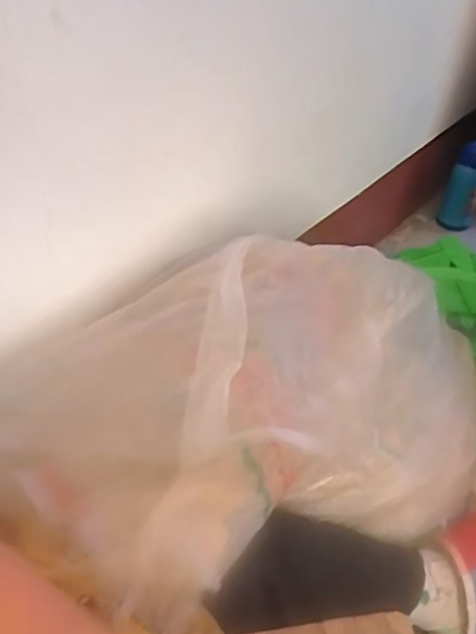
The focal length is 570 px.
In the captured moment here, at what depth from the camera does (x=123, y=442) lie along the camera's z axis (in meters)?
0.46

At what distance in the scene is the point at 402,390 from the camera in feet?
1.92

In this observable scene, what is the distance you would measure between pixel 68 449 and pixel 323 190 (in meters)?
0.66

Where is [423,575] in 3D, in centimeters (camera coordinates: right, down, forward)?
(19.9, 27.8, 60.1)

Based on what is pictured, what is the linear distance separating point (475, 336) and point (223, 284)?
0.70 metres

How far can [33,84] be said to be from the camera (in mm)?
464

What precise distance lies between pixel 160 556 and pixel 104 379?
0.561ft

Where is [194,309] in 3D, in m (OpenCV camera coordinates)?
(-0.042, -0.007, 0.554)

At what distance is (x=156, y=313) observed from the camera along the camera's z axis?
562 mm

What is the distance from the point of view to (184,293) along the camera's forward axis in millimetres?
581

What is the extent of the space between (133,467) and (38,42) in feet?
1.08

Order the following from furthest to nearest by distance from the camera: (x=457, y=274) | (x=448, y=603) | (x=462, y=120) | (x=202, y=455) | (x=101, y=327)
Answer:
1. (x=462, y=120)
2. (x=457, y=274)
3. (x=448, y=603)
4. (x=101, y=327)
5. (x=202, y=455)

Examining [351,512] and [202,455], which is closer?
[202,455]

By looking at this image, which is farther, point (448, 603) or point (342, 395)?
point (448, 603)

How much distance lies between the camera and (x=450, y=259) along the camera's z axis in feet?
3.48

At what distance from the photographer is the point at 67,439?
45.7 centimetres

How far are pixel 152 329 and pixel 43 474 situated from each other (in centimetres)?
16.5

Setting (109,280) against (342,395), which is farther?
(109,280)

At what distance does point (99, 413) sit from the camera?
475mm

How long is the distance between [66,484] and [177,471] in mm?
85

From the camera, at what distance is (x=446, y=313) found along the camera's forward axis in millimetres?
1064

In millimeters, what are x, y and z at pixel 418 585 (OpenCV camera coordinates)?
(190, 282, 588)

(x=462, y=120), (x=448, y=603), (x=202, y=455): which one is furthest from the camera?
(x=462, y=120)
